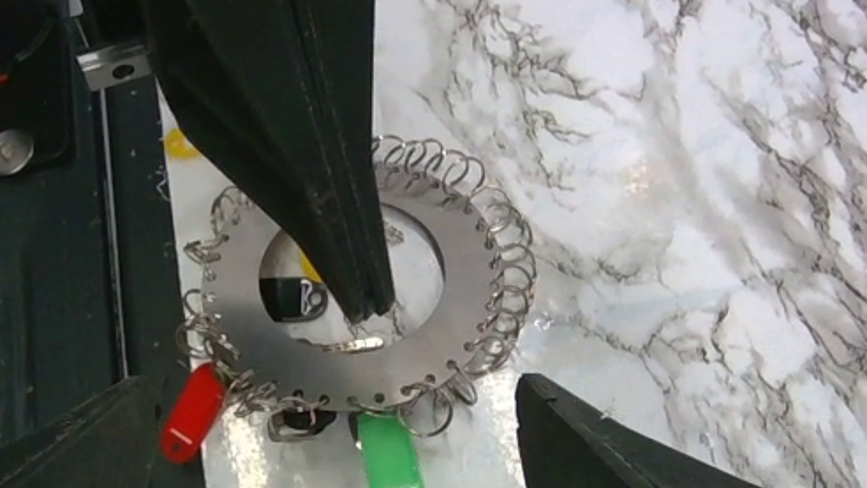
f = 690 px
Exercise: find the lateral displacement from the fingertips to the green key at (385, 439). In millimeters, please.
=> Right by 17 mm.
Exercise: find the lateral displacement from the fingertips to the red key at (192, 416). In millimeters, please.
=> Left by 70 mm.
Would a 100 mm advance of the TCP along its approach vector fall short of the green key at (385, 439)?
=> Nope.
